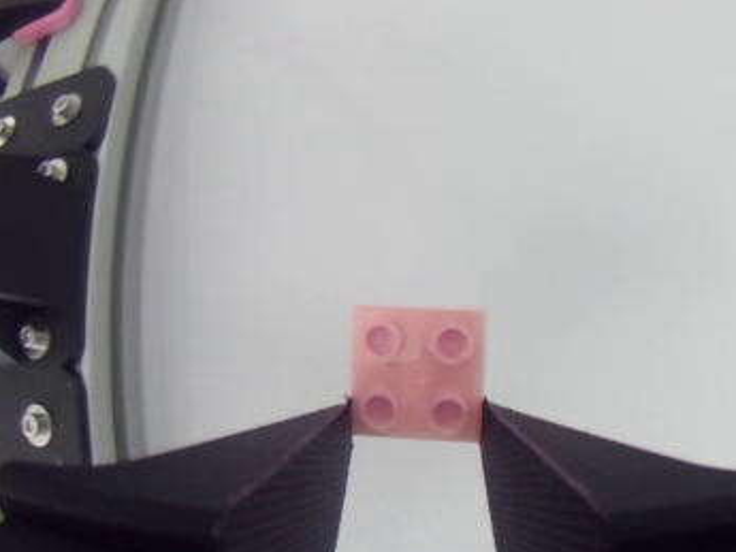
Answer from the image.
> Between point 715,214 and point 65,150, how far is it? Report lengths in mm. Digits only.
277
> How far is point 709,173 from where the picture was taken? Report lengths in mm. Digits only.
184
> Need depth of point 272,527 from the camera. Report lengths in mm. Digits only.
56
